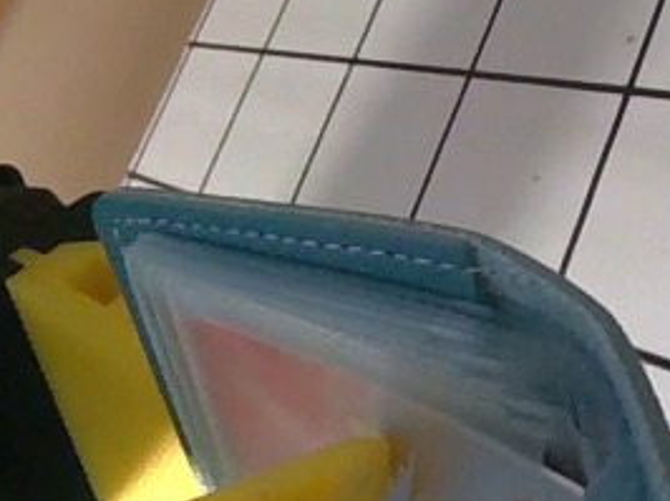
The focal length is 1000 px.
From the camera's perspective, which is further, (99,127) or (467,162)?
(99,127)

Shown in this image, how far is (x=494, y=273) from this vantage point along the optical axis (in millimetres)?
90

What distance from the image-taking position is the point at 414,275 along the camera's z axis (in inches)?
3.79

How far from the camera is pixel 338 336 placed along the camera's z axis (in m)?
0.102

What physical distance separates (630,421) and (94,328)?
0.090 m

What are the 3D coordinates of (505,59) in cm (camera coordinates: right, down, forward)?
(8.0, -9.0, 45.8)

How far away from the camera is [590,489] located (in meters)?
0.087

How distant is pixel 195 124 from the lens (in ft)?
2.198

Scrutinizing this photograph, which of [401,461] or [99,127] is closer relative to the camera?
[401,461]

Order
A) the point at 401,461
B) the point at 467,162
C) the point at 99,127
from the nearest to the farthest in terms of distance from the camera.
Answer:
the point at 401,461, the point at 467,162, the point at 99,127

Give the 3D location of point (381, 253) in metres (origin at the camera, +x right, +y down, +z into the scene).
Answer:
(0.005, 0.000, 0.098)

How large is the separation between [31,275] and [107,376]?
2.0 cm

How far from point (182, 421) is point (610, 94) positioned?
1.024 feet

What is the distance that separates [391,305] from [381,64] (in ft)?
1.465

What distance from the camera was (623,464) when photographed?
0.270 feet

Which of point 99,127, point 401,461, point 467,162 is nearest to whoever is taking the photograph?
point 401,461

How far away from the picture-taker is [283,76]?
0.606 m

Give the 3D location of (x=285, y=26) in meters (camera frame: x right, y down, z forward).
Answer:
(-0.030, -0.140, 0.624)

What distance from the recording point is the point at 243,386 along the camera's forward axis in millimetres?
119

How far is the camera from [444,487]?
0.338 ft

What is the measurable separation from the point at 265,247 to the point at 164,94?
0.630 meters

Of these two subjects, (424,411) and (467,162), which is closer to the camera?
(424,411)

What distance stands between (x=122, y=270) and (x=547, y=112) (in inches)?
12.88
